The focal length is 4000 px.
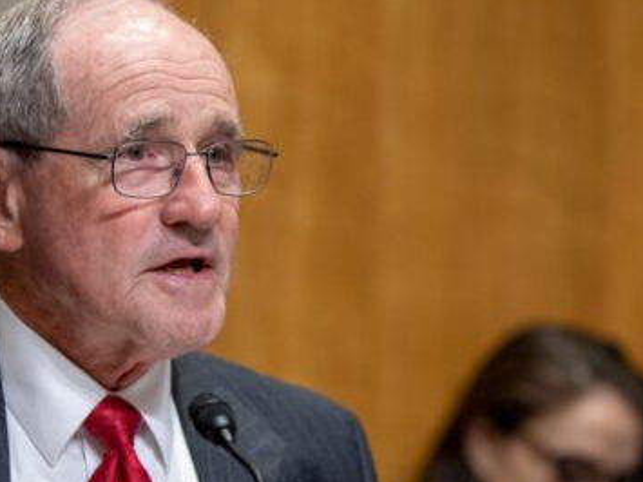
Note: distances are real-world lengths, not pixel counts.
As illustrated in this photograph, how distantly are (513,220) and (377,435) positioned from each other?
742 millimetres

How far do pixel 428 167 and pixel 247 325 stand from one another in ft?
2.67

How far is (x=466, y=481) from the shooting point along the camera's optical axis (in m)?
8.14

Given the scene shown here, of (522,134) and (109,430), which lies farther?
(522,134)

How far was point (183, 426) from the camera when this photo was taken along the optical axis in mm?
5181

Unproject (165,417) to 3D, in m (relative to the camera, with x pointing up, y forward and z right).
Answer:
(-0.22, 5.05, -0.20)

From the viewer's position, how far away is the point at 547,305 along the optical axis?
942cm

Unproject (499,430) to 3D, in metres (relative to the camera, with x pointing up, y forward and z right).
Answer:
(-0.39, 8.22, 0.36)

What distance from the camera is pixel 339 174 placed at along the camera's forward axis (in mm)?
8666

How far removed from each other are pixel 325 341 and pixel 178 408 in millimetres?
3426

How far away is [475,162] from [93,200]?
4.39m

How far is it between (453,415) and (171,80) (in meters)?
3.69

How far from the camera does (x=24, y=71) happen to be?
4912 millimetres

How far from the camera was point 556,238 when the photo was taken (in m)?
9.44

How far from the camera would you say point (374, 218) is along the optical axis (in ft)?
28.9

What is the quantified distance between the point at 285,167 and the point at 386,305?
54 cm

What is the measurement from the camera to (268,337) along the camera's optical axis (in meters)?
8.43

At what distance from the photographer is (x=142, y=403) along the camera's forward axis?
4.99 m

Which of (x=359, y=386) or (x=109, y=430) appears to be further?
(x=359, y=386)

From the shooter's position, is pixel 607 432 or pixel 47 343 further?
pixel 607 432

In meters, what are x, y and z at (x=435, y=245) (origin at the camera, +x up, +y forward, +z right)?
(-0.01, 9.05, 0.26)
